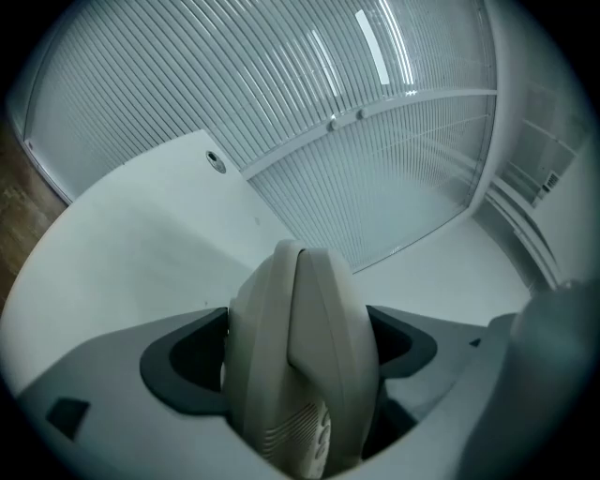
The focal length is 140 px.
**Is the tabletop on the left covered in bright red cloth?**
No, the tabletop on the left is bare and white.

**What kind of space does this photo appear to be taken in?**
An indoor room with a ribbed partition

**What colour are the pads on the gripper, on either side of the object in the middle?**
The pads on the gripper are black.

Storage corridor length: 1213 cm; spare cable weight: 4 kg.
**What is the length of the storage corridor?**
The storage corridor is 1213 cm long.

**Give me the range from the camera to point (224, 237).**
around 21.1 cm

